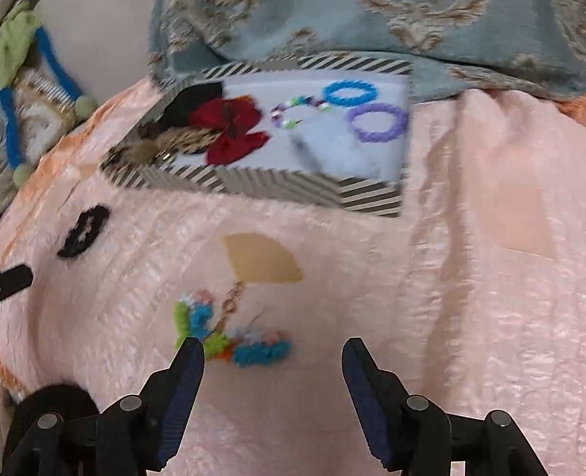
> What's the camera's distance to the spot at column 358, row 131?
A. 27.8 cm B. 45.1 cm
A
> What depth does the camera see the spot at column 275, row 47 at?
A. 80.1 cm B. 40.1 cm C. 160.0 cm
B
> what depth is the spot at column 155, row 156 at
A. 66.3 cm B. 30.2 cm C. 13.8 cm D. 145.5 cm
B
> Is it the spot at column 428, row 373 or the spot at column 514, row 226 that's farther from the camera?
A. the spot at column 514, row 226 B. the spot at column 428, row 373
A
